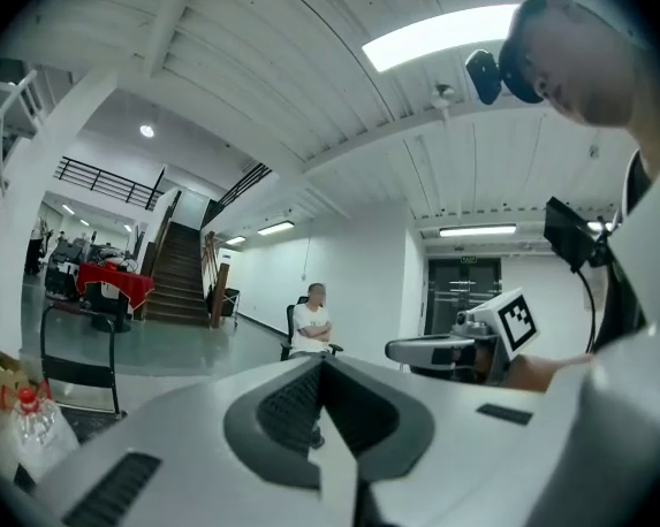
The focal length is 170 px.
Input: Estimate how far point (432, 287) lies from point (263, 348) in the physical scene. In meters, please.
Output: 4.201 meters
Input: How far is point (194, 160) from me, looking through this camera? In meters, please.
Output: 4.893 meters
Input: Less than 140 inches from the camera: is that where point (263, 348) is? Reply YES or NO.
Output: YES
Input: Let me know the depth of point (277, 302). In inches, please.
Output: 146.3 inches
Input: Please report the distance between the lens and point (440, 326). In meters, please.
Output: 3.805 meters
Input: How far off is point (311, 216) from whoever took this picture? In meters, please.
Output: 3.632 meters
